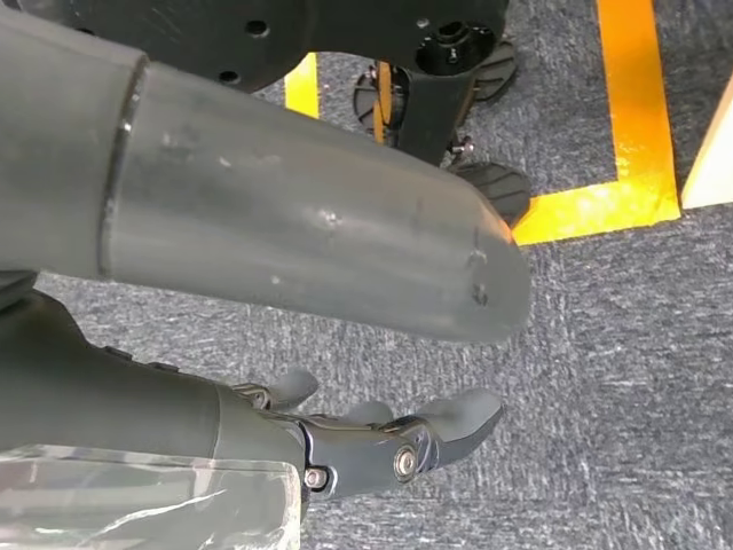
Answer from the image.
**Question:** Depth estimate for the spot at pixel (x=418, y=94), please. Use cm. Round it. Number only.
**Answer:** 43

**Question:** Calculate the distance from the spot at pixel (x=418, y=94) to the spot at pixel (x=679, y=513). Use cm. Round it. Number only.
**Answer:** 63

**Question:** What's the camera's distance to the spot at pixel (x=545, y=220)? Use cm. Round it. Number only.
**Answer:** 77

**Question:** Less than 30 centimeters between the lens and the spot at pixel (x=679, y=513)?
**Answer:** no

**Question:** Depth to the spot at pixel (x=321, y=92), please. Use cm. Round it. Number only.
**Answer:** 102

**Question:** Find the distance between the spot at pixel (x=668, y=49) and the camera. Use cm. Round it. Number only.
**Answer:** 75

